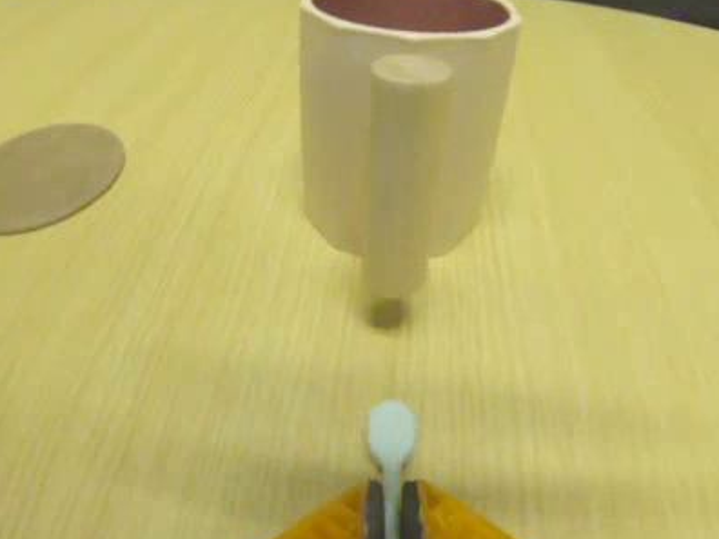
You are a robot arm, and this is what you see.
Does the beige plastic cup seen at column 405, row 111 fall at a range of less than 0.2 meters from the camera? yes
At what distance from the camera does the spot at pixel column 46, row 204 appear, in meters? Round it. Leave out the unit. 0.26
